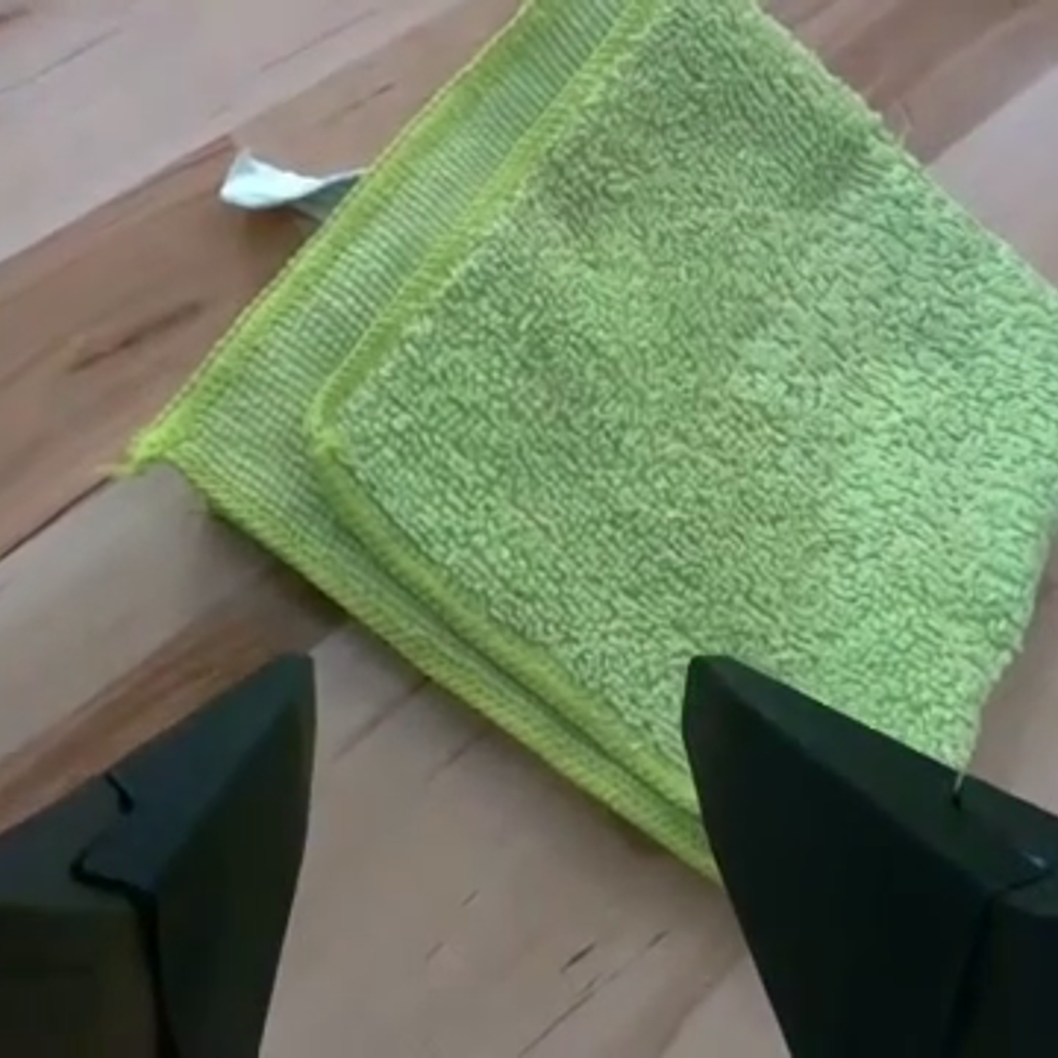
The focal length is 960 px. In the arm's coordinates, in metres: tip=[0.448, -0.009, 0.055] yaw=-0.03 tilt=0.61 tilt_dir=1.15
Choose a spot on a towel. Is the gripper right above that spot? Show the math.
Towel: at (648, 407)
Spot straight below the gripper: (398, 715)
Offset right in the picture ≈ 0.044 m
Offset up in the picture ≈ 0.056 m
Picture right, in the arm's axes = (cos(yaw), sin(yaw)) = (cos(-0.03), sin(-0.03)) = (1.000, -0.030)
Picture up, in the arm's axes = (-sin(yaw), cos(yaw)) = (0.030, 1.000)
Move = offset right * picture right + offset up * picture up = 0.044 * (1.000, -0.030) + 0.056 * (0.030, 1.000) = (0.046, 0.055) m
Goal = tip + move = (0.448, -0.009) + (0.046, 0.055) = (0.494, 0.046) m
Distance to move = sqrt(0.046^2 + 0.055^2) = 0.072 m
Lined up (within 0.02 m)? 0.072 >= 0.02, so no
